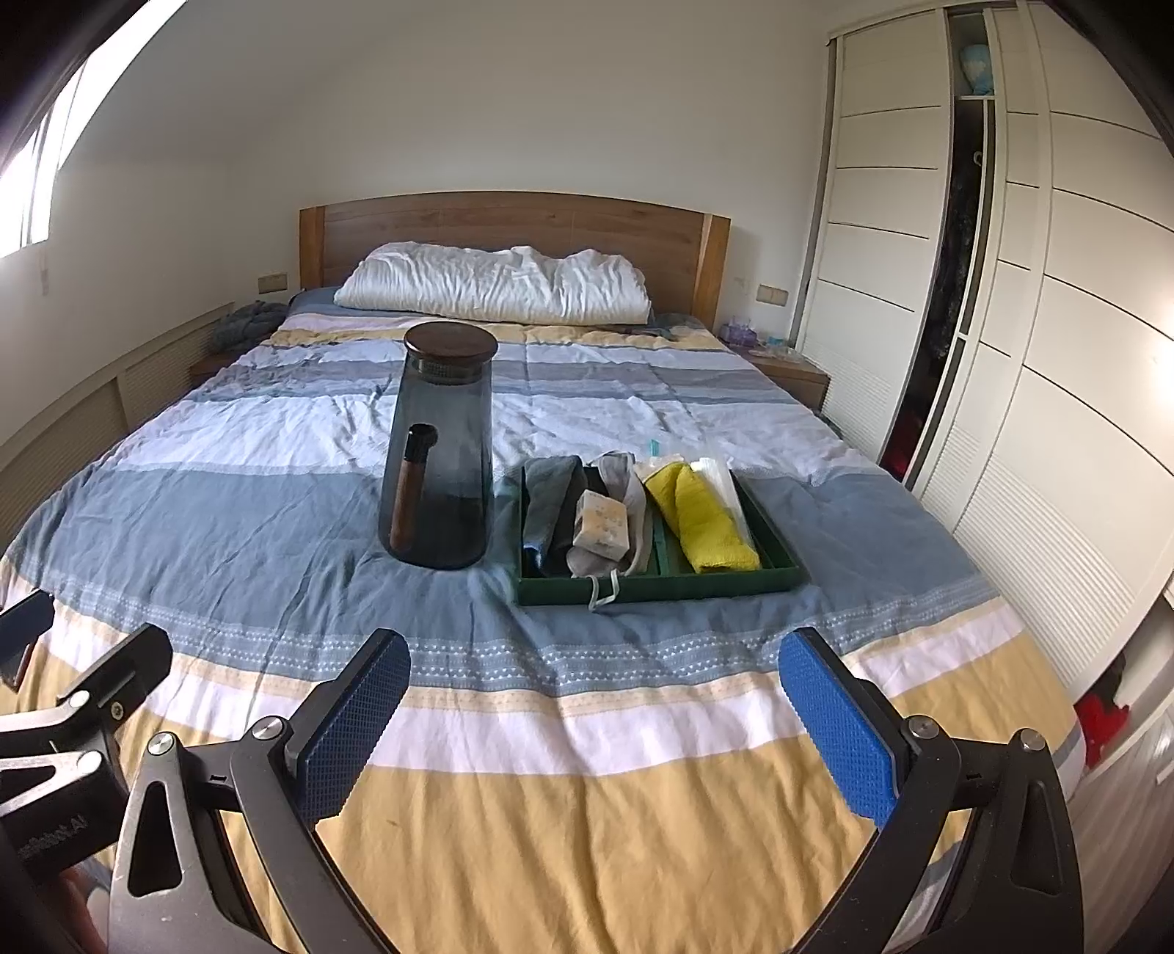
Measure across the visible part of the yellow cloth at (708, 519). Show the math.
Real span ≈ 7.0 cm
Endpoints: (679, 540), (724, 508)
Span in pixels = √((724 − 679)² + (540 − 508)²) = 55 px
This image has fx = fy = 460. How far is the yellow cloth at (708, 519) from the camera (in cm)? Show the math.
Distance = focal length × real span ÷ span in pixels = 460 × 7.0 ÷ 55 = 58.5 cm
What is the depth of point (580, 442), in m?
0.793
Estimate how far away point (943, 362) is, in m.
1.386
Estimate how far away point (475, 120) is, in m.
1.382
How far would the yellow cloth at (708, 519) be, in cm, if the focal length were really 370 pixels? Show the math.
Distance = focal length × real span ÷ span in pixels = 370 × 7.0 ÷ 55 = 47.1 cm
